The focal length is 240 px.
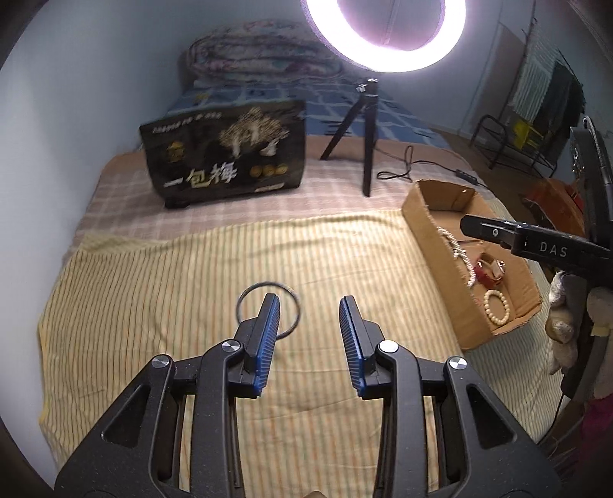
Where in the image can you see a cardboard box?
(429, 215)

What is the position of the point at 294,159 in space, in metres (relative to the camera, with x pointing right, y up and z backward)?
(-0.019, 0.126, -0.347)

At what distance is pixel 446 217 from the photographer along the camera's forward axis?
385 mm

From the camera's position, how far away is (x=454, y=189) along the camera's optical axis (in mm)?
366

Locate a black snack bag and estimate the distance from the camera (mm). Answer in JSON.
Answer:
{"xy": [226, 153], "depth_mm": 308}

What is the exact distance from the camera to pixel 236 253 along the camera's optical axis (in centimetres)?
29.3

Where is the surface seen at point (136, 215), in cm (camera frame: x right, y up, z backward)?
(-28.1, 4.3, -31.4)

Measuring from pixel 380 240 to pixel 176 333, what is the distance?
0.295 m

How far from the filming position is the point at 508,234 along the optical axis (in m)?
0.132

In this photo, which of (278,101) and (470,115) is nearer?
(278,101)

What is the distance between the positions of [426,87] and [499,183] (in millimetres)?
946

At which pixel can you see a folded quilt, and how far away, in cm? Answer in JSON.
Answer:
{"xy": [261, 54], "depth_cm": 76.4}

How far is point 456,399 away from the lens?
47mm

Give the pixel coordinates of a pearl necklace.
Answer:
[460, 253]

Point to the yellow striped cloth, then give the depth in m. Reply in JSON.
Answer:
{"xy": [153, 307], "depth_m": 0.229}

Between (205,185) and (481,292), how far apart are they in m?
0.451

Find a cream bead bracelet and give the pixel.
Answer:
(497, 308)

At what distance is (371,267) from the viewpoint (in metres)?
0.305

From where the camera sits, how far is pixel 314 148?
0.486 m

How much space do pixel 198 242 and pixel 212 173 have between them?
104 millimetres

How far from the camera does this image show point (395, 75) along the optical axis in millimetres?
1343

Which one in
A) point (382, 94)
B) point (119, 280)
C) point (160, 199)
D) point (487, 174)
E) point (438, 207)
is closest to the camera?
point (119, 280)
